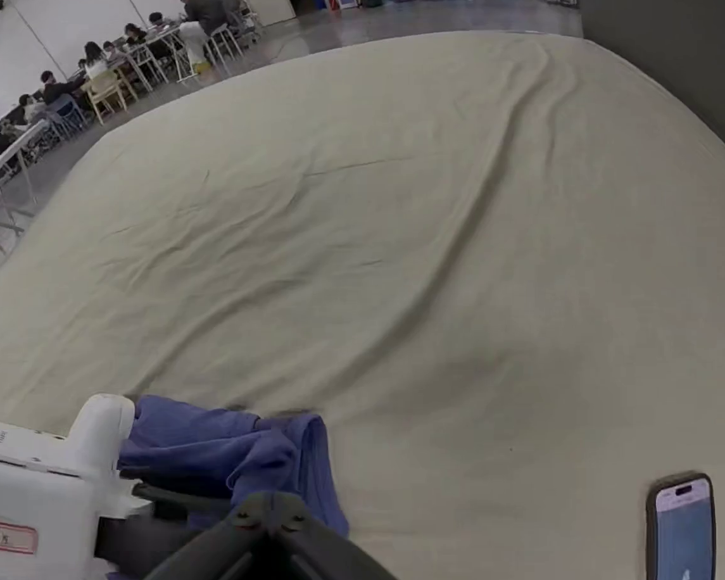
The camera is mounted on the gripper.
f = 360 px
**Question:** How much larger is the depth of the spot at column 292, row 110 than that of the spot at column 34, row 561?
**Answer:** 656 mm.

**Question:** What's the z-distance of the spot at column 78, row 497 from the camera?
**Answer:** 111 mm.

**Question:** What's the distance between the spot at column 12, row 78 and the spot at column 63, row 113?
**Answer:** 4307 mm.

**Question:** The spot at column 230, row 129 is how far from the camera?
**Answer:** 755 mm.

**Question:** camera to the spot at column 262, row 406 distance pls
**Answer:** 304 mm.

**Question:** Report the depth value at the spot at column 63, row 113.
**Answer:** 3880 mm.

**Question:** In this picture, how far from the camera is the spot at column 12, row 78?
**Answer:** 4810 mm.

